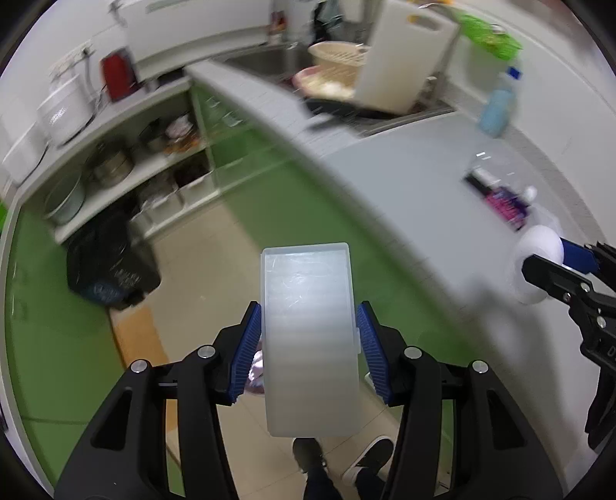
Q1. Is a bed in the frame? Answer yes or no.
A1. No

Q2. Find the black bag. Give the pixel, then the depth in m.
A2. [112, 265], 0.73 metres

